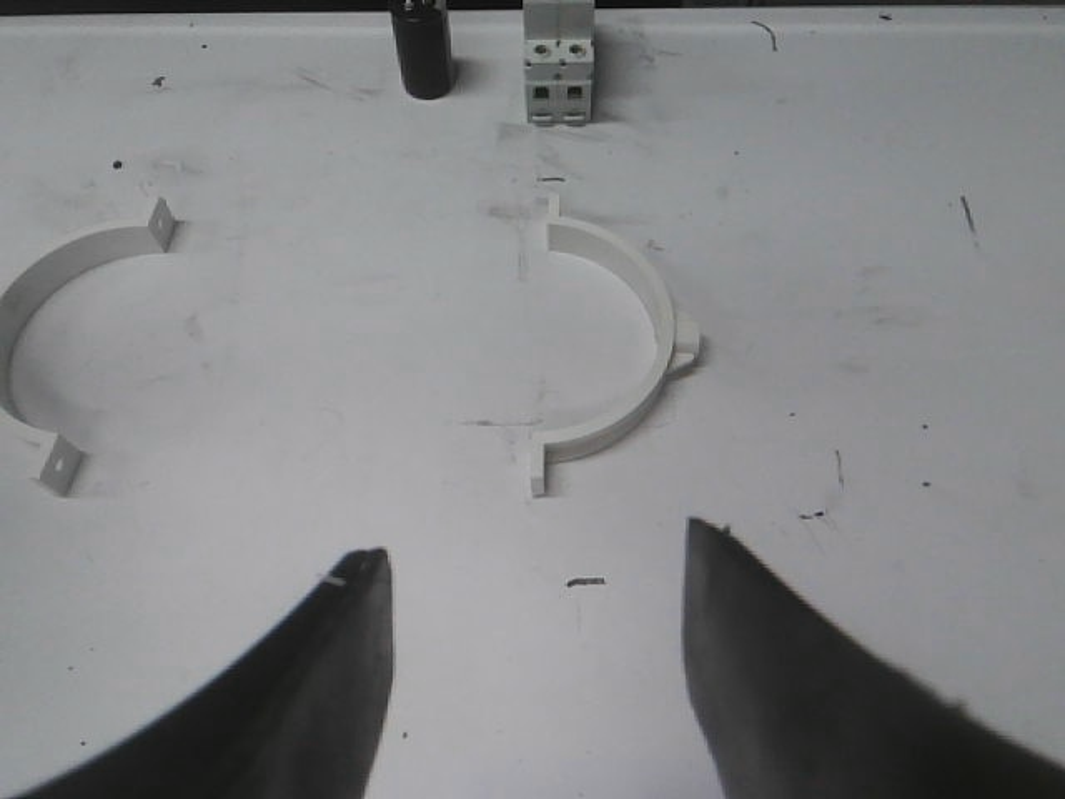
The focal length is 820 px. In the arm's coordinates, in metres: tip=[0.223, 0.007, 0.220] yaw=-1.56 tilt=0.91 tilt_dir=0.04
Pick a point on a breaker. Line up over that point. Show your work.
Breaker: pixel (549, 67)
Spot straight below the gripper: (570, 778)
Gap right in the picture ≈ 0.001 m
Gap up in the picture ≈ 0.322 m
Picture right, in the arm's axes = (cos(yaw), sin(yaw)) = (cos(-1.56), sin(-1.56)) = (0.011, -1.000)
Picture up, in the arm's axes = (-sin(yaw), cos(yaw)) = (1.000, 0.011)
Move = gap right · picture right + gap up · picture up = 0.001 · (0.011, -1.000) + 0.322 · (1.000, 0.011) = (0.322, 0.003) m
Goal = tip + move = (0.223, 0.007) + (0.322, 0.003) = (0.545, 0.010) m
Distance to move = √(0.322² + 0.003²) = 0.322 m
Lined up before the move (within 0.02 m)? 0.322 ≥ 0.02, so no
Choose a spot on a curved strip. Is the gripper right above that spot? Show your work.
Curved strip: pixel (102, 245)
Spot straight below the gripper: (570, 778)
Gap right in the picture ≈ -0.220 m
Gap up in the picture ≈ 0.236 m
Picture right, in the arm's axes = (cos(yaw), sin(yaw)) = (cos(-1.56), sin(-1.56)) = (0.011, -1.000)
Picture up, in the arm's axes = (-sin(yaw), cos(yaw)) = (1.000, 0.011)
Move = gap right · picture right + gap up · picture up = -0.220 · (0.011, -1.000) + 0.236 · (1.000, 0.011) = (0.234, 0.223) m
Goal = tip + move = (0.223, 0.007) + (0.234, 0.223) = (0.457, 0.230) m
Distance to move = √(0.234² + 0.223²) = 0.323 m
Lined up (within 0.02 m)? 0.323 ≥ 0.02, so no
